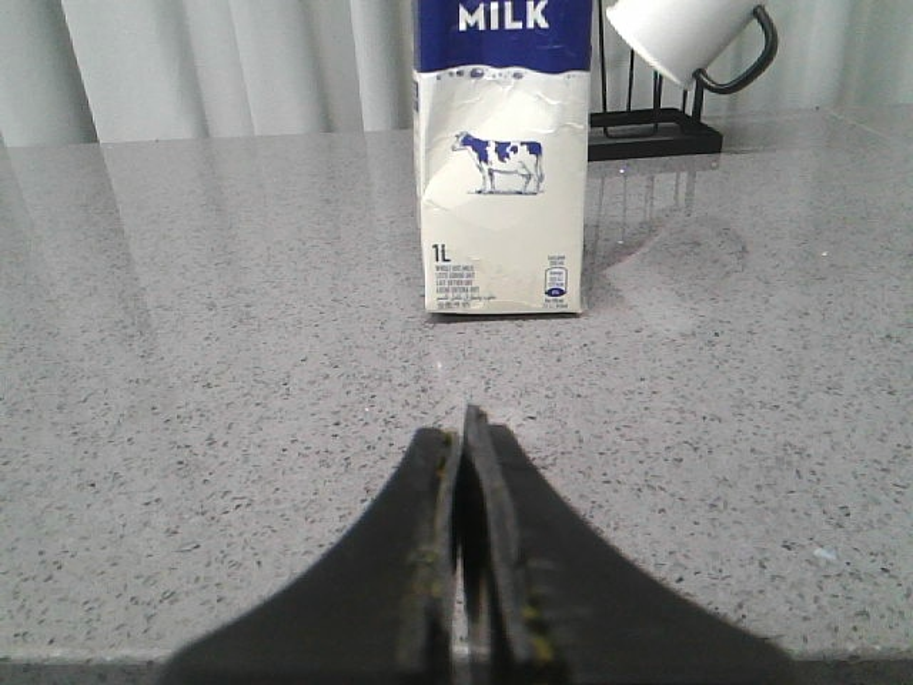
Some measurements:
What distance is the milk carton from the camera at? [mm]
285 mm
